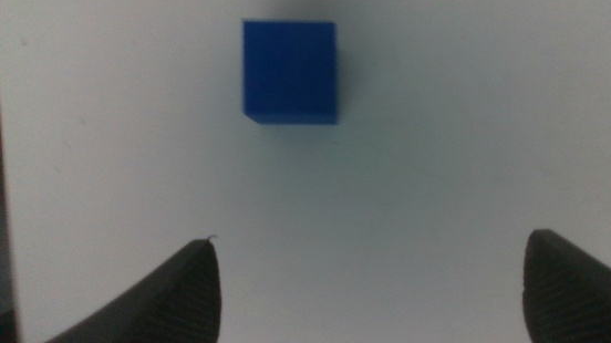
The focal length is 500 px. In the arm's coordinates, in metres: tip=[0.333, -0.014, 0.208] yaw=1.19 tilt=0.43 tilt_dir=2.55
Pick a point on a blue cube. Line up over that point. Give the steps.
Blue cube: at (290, 71)
Spot straight below the gripper: (334, 212)
Error right in the picture ≈ -0.024 m
Error up in the picture ≈ 0.078 m
Picture right, in the arm's axes = (cos(yaw), sin(yaw)) = (cos(1.19), sin(1.19)) = (0.372, 0.928)
Picture up, in the arm's axes = (-sin(yaw), cos(yaw)) = (-0.928, 0.372)
Move = error right × picture right + error up × picture up = -0.024 × (0.372, 0.928) + 0.078 × (-0.928, 0.372) = (-0.081, 0.007) m
Target = tip + move = (0.333, -0.014) + (-0.081, 0.007) = (0.252, -0.007) m
Length of the move = √((-0.081)² + 0.007²) = 0.081 m
Lined up before moving (within 0.02 m)? 0.081 ≥ 0.02, so no
